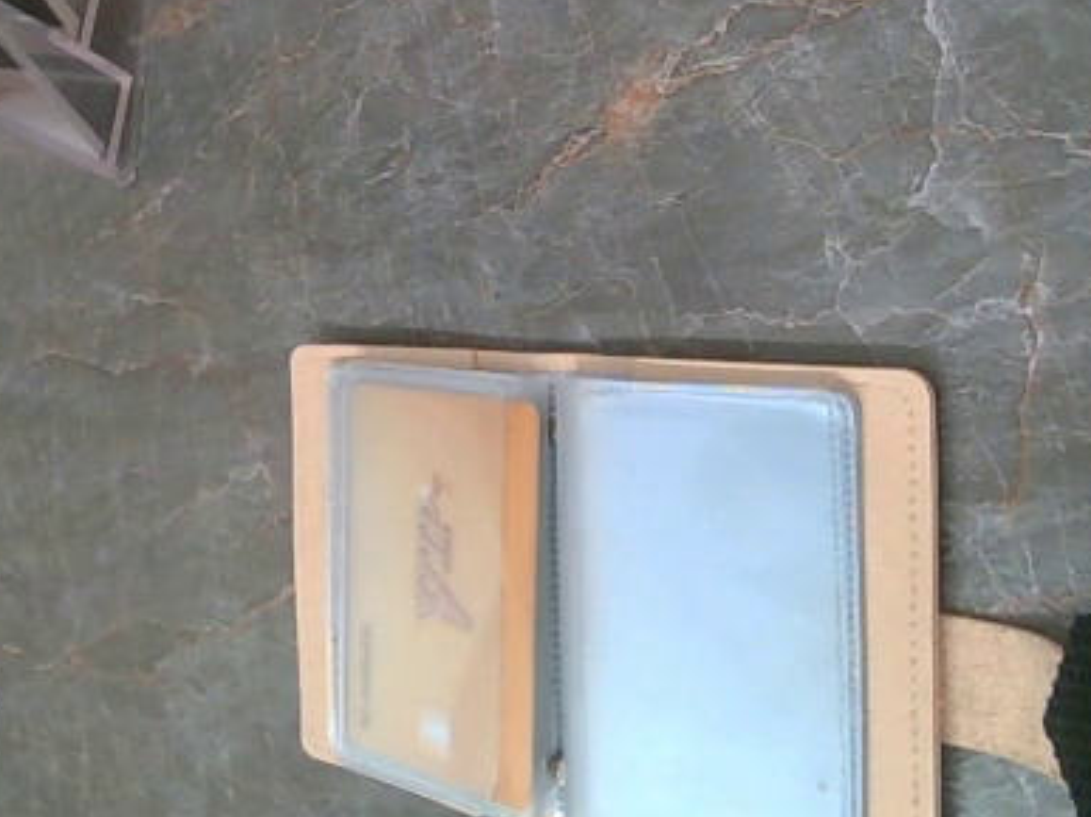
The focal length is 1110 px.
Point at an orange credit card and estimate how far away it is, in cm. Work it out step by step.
Pixel: (439, 470)
Edges: (432, 779), (442, 392)
Span in the image = sqrt((442 - 432)^2 + (779 - 392)^2) = 387 px
Real span ≈ 8.6 cm
Distance from the camera = focal length * real span / span in the image = 1110 * 8.6 / 387 = 24.7 cm
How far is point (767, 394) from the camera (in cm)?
19.7
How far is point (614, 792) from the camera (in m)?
0.218
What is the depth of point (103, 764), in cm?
34.9
